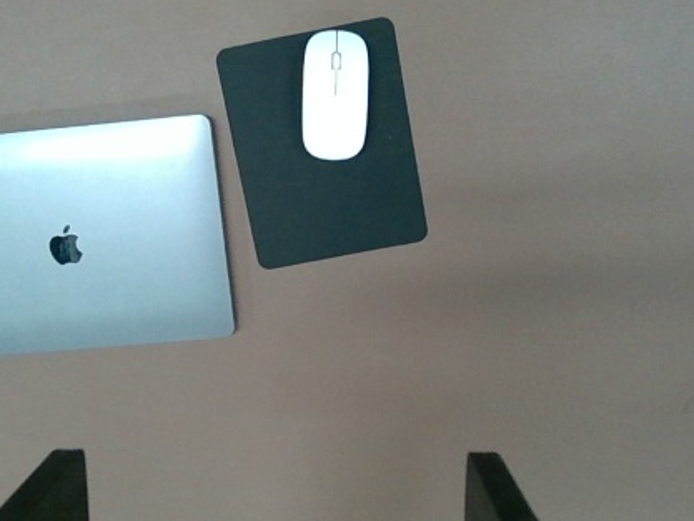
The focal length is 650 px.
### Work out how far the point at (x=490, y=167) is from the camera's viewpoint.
61.1 cm

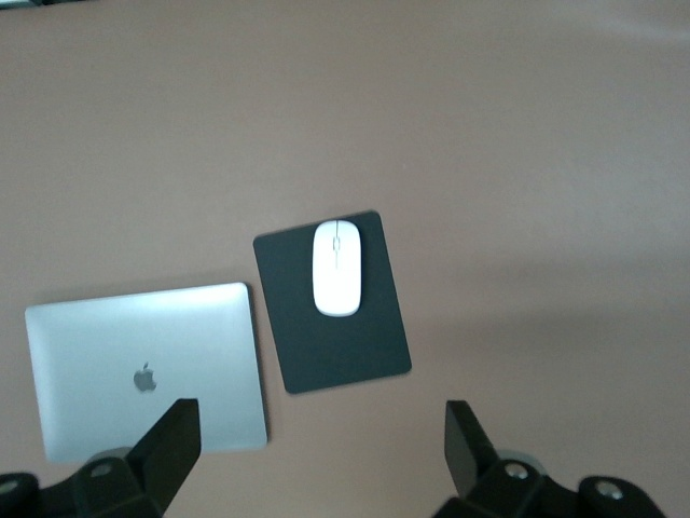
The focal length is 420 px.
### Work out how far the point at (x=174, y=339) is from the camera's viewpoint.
53.3 cm

